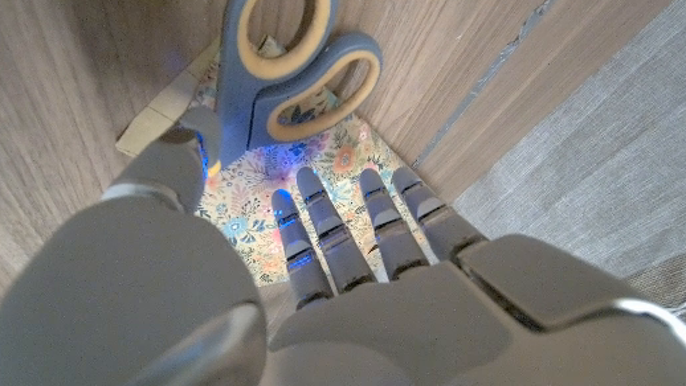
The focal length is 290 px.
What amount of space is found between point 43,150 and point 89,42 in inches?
2.17

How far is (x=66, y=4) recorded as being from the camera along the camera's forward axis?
0.094 metres

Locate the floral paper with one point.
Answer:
(303, 163)

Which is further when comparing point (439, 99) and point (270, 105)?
point (439, 99)

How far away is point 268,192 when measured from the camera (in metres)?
0.212

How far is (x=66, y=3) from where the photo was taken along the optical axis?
0.309 ft

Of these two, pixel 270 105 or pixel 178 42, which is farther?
pixel 270 105

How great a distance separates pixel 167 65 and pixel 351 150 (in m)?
0.126

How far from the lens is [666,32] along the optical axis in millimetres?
382

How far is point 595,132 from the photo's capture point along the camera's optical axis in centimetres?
44.4

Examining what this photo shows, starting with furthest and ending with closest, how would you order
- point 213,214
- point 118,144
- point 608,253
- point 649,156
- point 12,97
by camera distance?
point 608,253 > point 649,156 > point 213,214 > point 118,144 > point 12,97

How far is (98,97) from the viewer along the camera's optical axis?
120 millimetres

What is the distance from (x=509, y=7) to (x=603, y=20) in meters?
0.176

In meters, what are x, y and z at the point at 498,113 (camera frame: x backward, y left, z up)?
(-0.376, -0.186, 0.088)

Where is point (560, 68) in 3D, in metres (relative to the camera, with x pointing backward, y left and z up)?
(-0.364, -0.248, 0.131)

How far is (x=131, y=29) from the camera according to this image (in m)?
0.109

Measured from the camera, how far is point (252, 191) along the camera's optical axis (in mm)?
207

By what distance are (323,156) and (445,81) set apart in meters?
0.127
